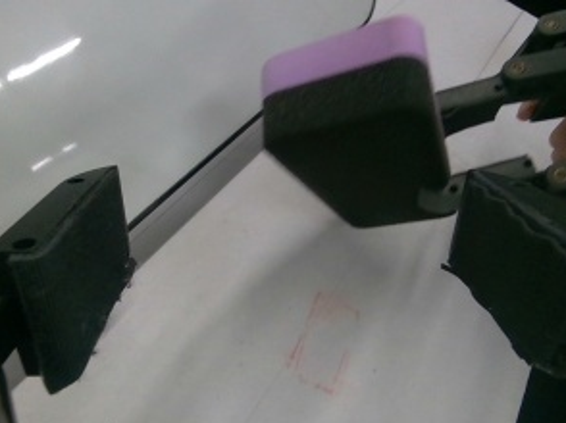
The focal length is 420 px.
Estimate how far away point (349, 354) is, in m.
0.200
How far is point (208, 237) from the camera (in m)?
0.211
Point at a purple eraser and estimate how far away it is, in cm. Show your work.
Position in the image: (389, 39)
Opposite edges: (263, 71), (423, 36)
Apparent span = √((423 − 263)² + (71 − 36)²) = 164 px
Actual span ≈ 4.7 cm
Distance = focal length × actual span ÷ apparent span = 420 × 4.7 ÷ 164 = 12.0 cm
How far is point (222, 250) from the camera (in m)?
0.210
